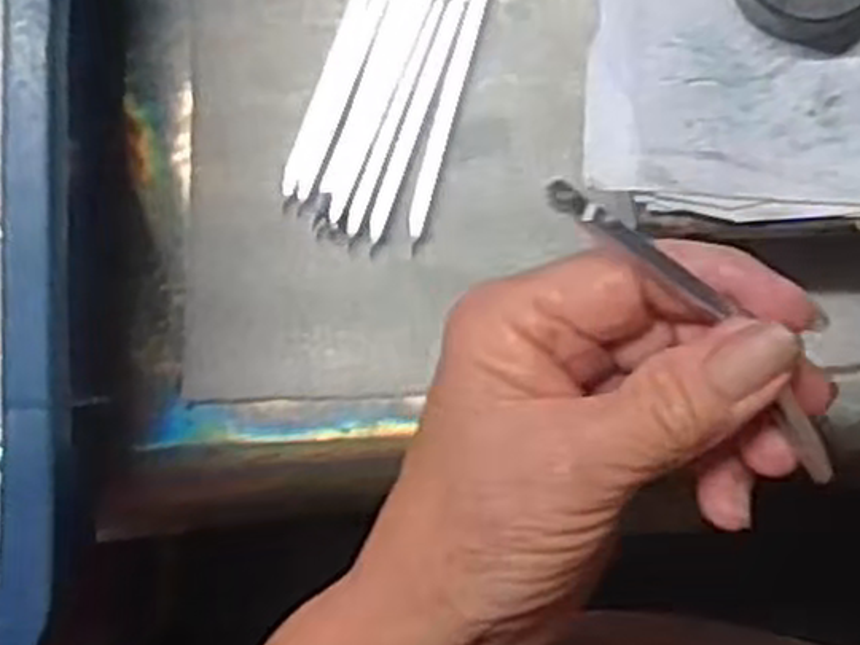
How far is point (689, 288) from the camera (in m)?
0.255
